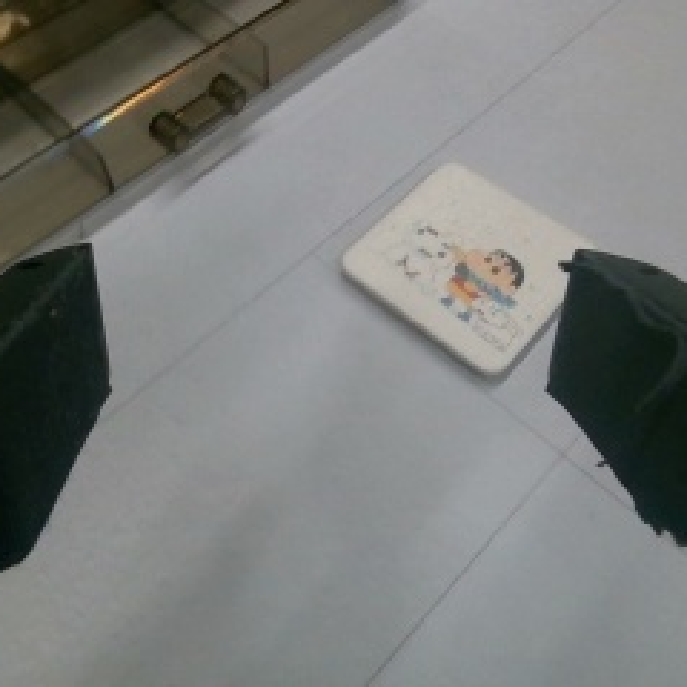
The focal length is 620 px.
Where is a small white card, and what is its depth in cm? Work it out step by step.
Location: (456, 261)
Edges: (397, 208), (547, 317)
Size in the image = √((547 - 397)² + (317 - 208)²) = 185 px
True size ≈ 5.6 cm
Distance = focal length · true size / size in the image = 620 · 5.6 / 185 = 18.8 cm
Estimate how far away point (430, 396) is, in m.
0.169
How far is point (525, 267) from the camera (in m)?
0.183
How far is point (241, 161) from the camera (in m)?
0.213
